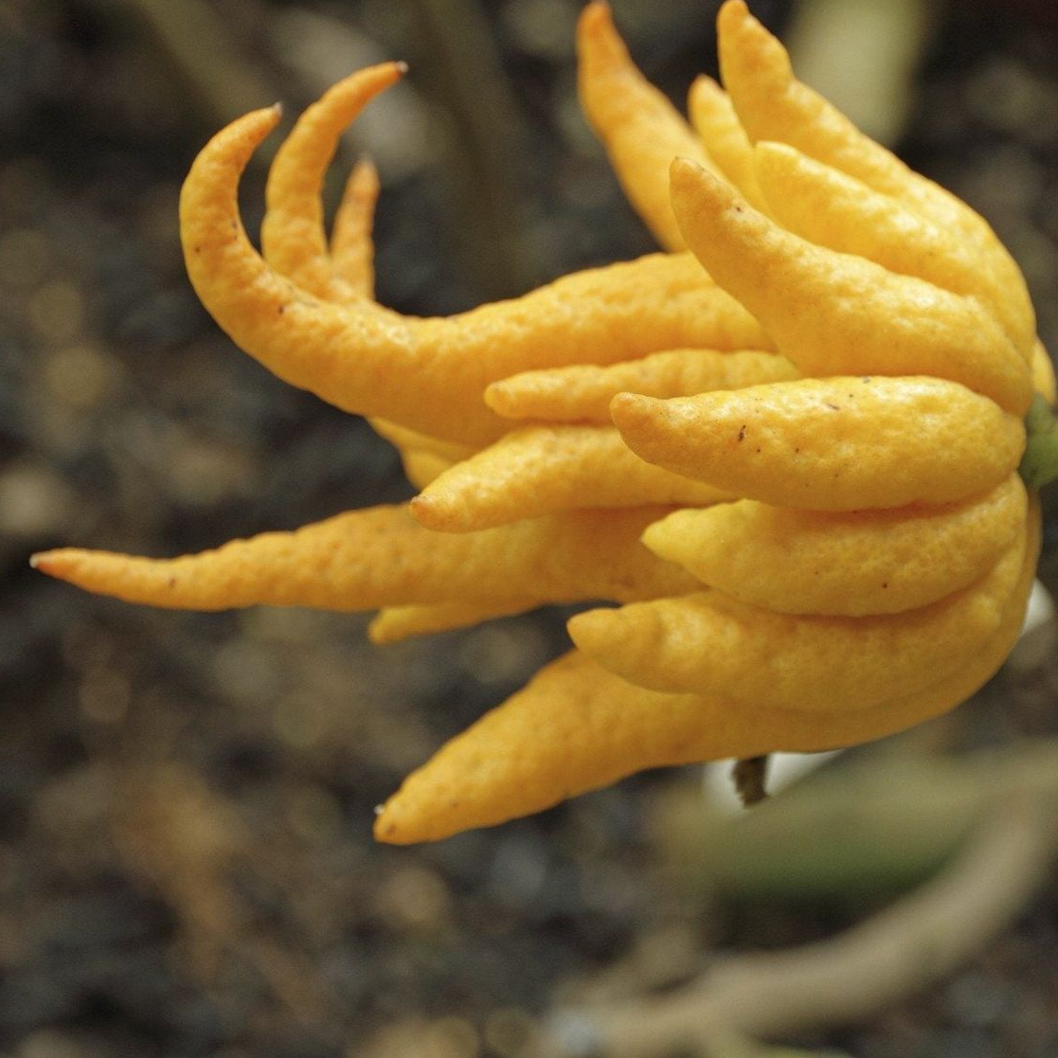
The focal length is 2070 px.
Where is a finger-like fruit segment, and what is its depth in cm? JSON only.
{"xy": [394, 563], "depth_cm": 33.3}
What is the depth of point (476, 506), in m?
0.310
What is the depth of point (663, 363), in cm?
33.1
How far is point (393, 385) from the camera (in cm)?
32.7
